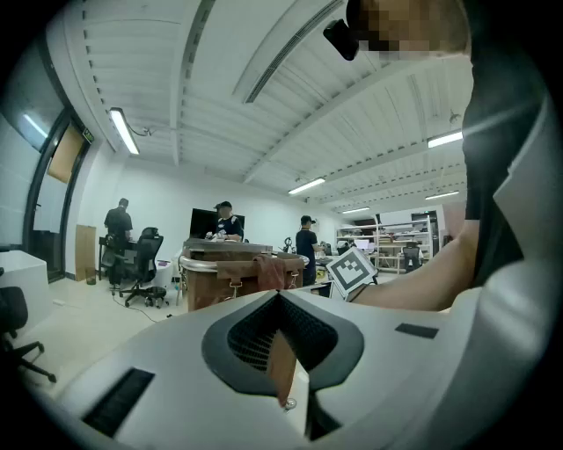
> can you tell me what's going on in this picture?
it's a fisheye view from a gripper in a bright white workshop or office, with several people standing around, desks, chairs and shelves in the background, and someone close to the camera on the right.
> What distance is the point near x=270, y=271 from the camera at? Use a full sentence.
From the lens, the point near x=270, y=271 is about 1.1 feet away.
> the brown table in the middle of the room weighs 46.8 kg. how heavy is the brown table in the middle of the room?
the brown table weighs 46.8 kg.
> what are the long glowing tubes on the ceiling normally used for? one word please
lighting
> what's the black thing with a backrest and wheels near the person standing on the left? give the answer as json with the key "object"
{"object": "office chair"}
